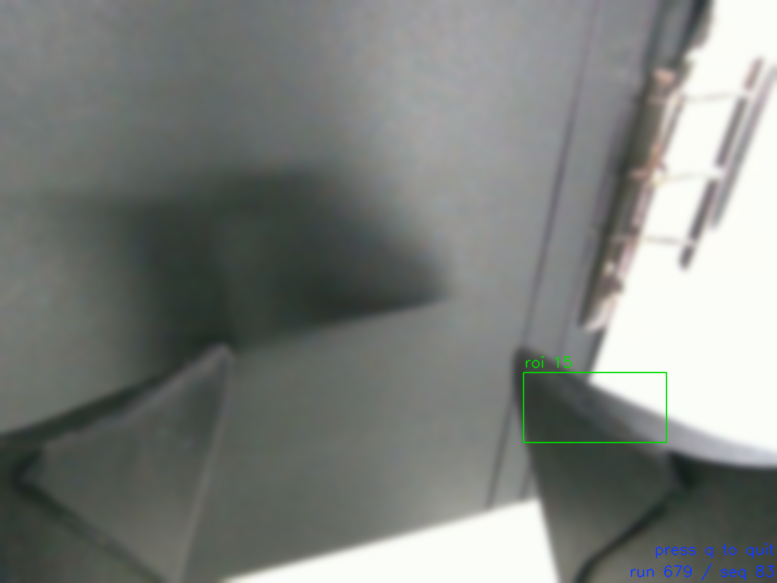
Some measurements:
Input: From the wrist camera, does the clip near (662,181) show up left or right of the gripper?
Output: Right
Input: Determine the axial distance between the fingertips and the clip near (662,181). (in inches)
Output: ~2.3 inches
